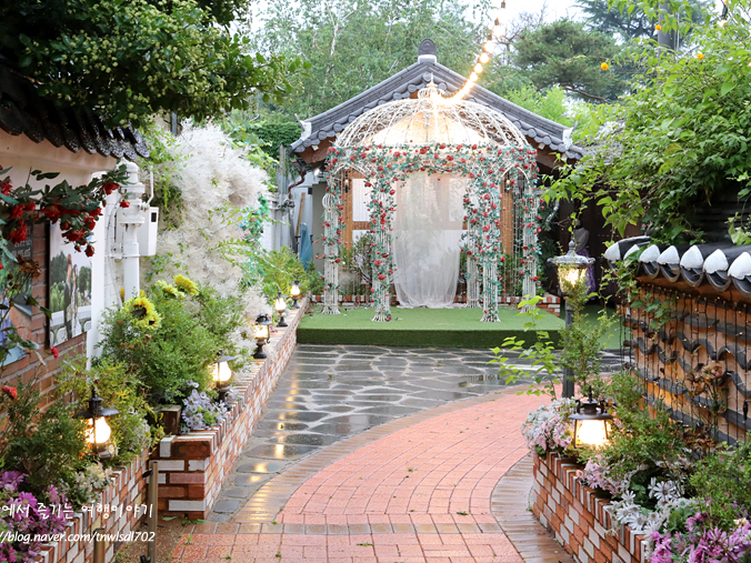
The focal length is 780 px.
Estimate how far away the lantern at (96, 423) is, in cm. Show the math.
Edges: (93, 385), (93, 452)
Physical span: about 38.9 cm
Span in the image = 452 - 385 = 67 px
Depth = focal length * physical span / span in the image = 780 * 38.9 / 67 = 452.9 cm
